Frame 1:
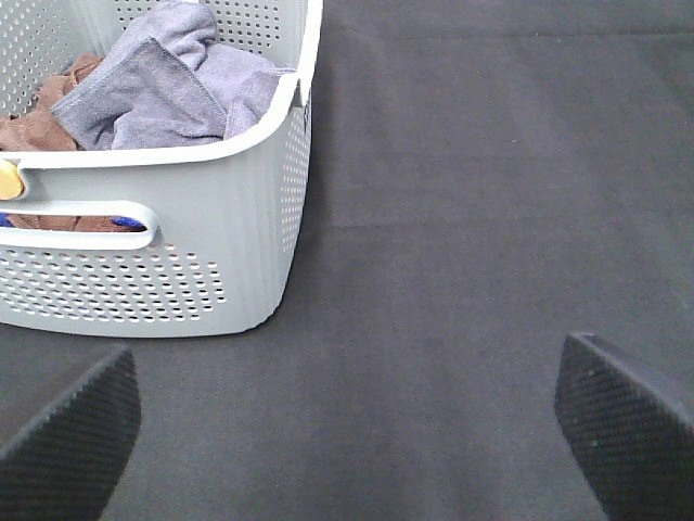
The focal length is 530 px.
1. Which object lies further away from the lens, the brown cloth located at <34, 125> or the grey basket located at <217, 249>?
The brown cloth.
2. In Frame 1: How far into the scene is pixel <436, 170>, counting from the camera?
527 millimeters.
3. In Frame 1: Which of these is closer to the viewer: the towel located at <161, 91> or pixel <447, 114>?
The towel located at <161, 91>.
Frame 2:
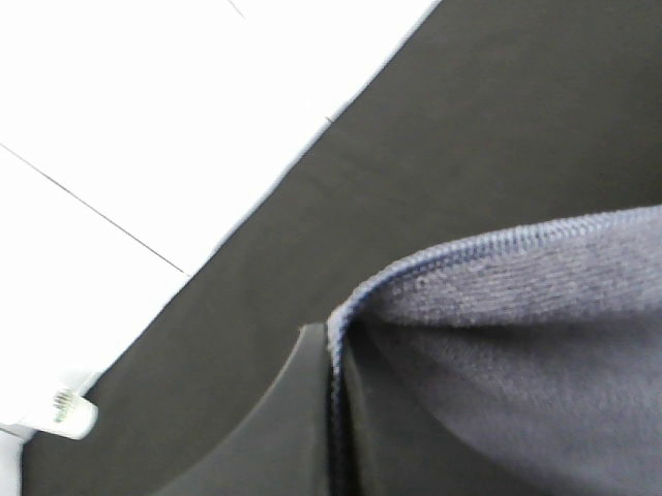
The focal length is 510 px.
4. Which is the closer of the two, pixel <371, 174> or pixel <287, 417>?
Pixel <287, 417>.
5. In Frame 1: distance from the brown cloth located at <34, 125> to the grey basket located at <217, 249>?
253 millimeters.
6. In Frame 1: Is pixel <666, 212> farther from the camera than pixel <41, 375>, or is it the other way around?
Pixel <666, 212>.
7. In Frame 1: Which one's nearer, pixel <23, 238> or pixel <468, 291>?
Pixel <23, 238>.
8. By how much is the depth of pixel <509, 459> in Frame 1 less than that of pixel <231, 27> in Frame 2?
396 millimeters.
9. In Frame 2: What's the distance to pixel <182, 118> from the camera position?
767 millimeters.
